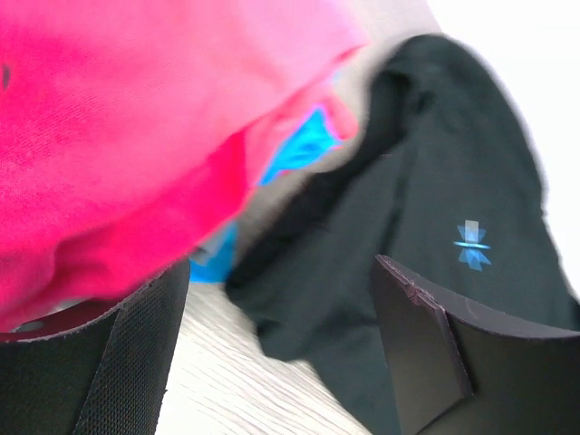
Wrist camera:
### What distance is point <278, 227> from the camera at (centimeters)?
24.7 centimeters

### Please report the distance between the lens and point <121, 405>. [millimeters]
86 millimeters

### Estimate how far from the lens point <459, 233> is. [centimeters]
38.1 centimeters

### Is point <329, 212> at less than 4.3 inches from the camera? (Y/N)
N

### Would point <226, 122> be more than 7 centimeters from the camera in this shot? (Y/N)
Y

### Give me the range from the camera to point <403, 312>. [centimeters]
10.9 centimeters

